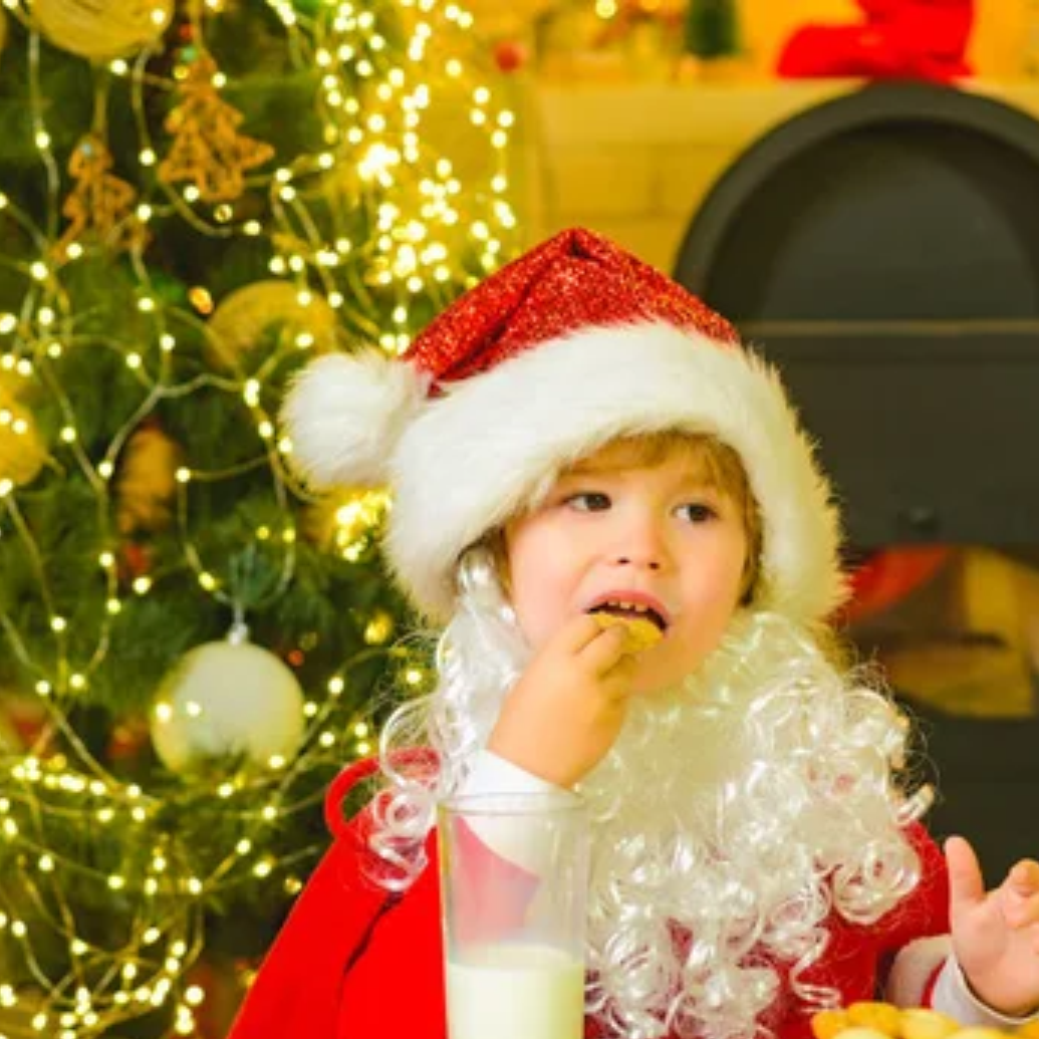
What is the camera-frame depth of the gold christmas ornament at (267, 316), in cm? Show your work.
Edge pixels: (205, 336), (333, 311)
Real size across the view ≈ 13.4 cm
Size in the image = √((333 − 205)² + (336 − 311)²) = 130 px
Focal length ≈ 2580 px
Distance = focal length × real size ÷ size in the image = 2580 × 13.4 ÷ 130 = 265.9 cm
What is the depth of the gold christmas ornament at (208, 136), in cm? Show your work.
Edge pixels: (200, 51), (226, 202)
Real size across the view ≈ 15.6 cm
Size in the image = √((226 − 200)² + (202 − 51)²) = 153 px
Distance = focal length × real size ÷ size in the image = 2580 × 15.6 ÷ 153 = 263.1 cm
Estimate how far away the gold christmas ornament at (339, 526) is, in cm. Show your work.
Edge pixels: (302, 526), (383, 526)
Real size across the view ≈ 8.5 cm
Size in the image = 383 − 302 = 81 px
Distance = focal length × real size ÷ size in the image = 2580 × 8.5 ÷ 81 = 270.7 cm
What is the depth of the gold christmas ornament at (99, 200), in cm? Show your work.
Edge pixels: (99, 137), (100, 244)
Real size across the view ≈ 10.8 cm
Size in the image = √((100 − 99)² + (244 − 137)²) = 107 px
Distance = focal length × real size ÷ size in the image = 2580 × 10.8 ÷ 107 = 260.4 cm
